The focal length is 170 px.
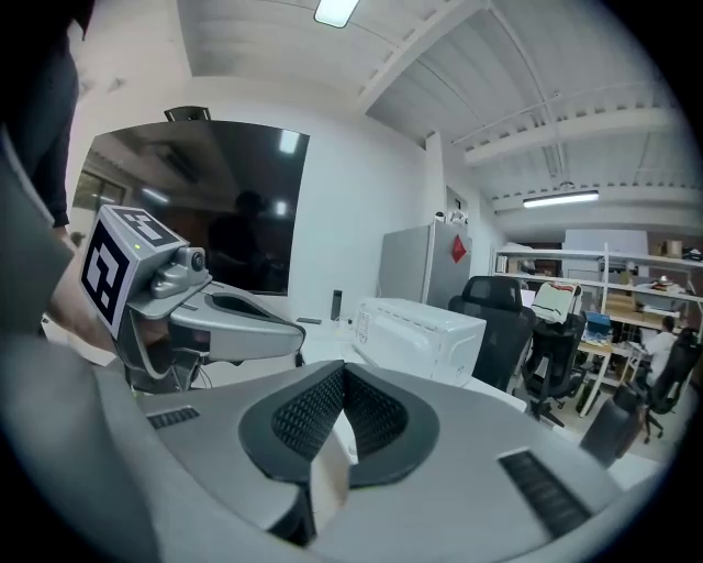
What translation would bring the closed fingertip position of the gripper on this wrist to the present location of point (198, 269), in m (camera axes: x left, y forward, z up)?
(0.129, 0.015, 0.061)

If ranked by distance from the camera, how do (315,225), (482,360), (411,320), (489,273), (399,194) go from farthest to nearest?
1. (489,273)
2. (399,194)
3. (315,225)
4. (482,360)
5. (411,320)

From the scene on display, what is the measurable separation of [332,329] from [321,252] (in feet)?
1.816

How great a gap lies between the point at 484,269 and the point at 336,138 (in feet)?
9.525

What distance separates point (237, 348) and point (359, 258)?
49.79 inches

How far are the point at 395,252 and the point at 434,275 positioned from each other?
386 millimetres

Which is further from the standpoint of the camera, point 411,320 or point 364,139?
point 364,139

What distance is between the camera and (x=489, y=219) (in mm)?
2380

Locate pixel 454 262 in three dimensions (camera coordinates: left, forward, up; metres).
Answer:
(-0.727, 1.014, 0.115)

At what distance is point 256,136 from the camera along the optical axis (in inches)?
19.58

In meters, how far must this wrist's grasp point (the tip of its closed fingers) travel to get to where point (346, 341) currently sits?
0.788

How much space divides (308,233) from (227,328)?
1.132 metres

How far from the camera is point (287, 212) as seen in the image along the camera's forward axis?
597 millimetres

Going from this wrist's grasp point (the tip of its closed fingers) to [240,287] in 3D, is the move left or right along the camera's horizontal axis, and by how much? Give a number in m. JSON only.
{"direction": "left", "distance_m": 0.396}

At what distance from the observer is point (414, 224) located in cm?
155.1

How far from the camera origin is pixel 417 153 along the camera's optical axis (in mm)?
1526

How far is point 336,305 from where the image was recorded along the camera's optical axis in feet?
3.926

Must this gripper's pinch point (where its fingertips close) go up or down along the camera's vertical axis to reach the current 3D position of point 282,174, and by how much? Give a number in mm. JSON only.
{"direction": "up", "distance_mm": 466}

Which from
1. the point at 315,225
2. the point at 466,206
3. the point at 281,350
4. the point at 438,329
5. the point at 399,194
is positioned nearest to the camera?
the point at 281,350

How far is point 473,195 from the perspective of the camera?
171.2 centimetres

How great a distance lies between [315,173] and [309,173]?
51 mm

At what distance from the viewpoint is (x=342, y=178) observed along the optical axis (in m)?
1.210

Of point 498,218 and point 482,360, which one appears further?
point 498,218

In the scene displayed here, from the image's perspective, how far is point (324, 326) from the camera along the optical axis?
1.062 metres

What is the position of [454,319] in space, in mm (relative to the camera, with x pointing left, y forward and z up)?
(-343, 473, -130)

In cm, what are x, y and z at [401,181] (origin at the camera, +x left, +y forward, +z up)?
(-52.9, 145.0, 95.2)
